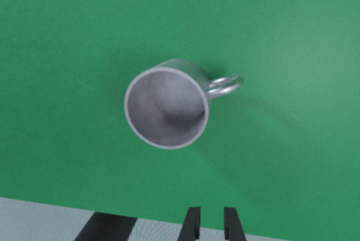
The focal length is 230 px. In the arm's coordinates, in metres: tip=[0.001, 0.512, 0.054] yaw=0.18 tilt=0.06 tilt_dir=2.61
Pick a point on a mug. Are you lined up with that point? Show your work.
Mug: at (174, 102)
Going straight down, the gripper lands at: (217, 128)
Error right in the image ≈ -0.053 m
Error up in the image ≈ 0.034 m
Image right, in the arm's axes = (cos(yaw), sin(yaw)) = (cos(0.18), sin(0.18)) = (0.984, 0.179)
Image up, in the arm's axes = (-sin(yaw), cos(yaw)) = (-0.179, 0.984)
Move = error right × image right + error up × image up = -0.053 × (0.984, 0.179) + 0.034 × (-0.179, 0.984) = (-0.058, 0.024) m
Target = tip + move = (0.001, 0.512) + (-0.058, 0.024) = (-0.057, 0.536) m
Distance to move = √((-0.058)² + 0.024²) = 0.063 m
Lined up (within 0.02 m)? 0.063 ≥ 0.02, so no
